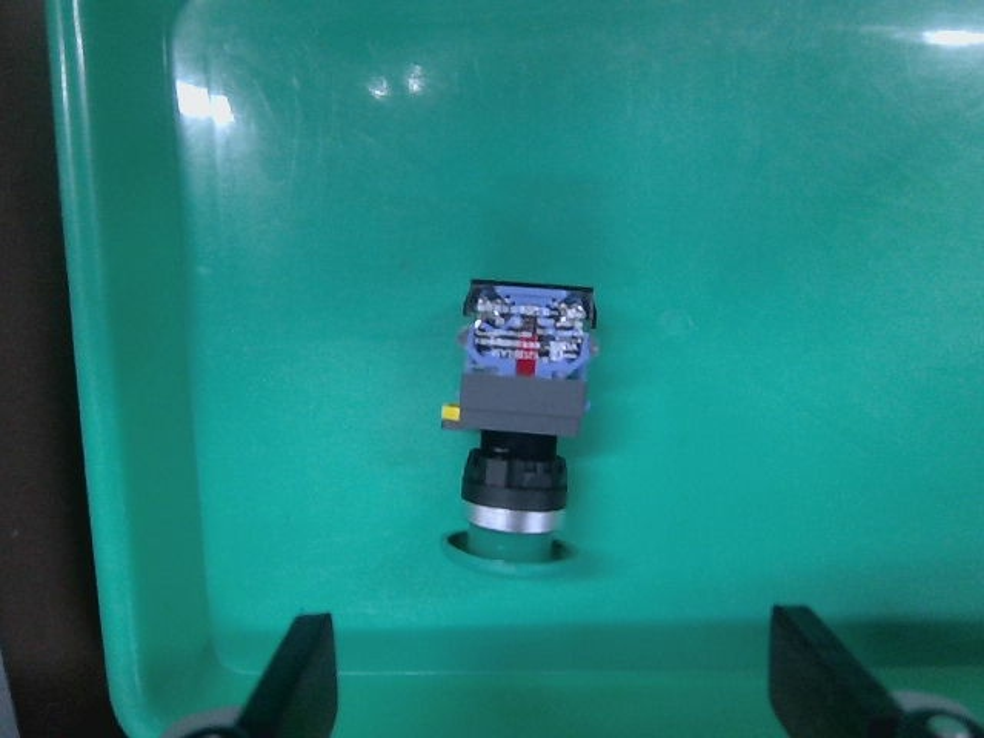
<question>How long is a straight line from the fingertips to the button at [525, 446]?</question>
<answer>approx 4.8 centimeters</answer>
